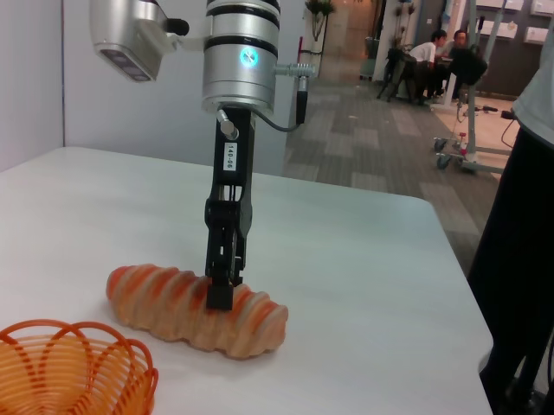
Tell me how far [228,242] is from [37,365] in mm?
133

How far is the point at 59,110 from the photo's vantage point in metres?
0.806

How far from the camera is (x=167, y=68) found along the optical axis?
81.5cm

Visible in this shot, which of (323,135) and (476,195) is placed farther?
(323,135)

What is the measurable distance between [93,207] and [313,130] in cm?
338.4

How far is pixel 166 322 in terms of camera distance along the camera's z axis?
383mm

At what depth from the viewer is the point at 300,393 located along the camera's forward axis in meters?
0.351

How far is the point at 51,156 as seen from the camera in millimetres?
786

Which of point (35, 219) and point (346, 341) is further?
point (35, 219)

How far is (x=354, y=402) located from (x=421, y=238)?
32.8 cm

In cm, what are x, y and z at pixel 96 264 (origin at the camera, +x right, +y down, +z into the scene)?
(-16.0, 5.0, 48.7)

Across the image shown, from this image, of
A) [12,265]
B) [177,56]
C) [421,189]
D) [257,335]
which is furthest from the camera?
[421,189]

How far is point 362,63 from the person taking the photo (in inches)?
207.00

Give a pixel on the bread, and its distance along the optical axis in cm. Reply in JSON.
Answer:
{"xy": [195, 309], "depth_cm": 37.9}

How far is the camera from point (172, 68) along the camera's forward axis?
816 millimetres

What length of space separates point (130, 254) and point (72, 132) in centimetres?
40.7

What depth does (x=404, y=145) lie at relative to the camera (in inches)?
148.38

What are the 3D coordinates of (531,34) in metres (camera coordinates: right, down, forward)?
(2.230, -1.514, 4.561)
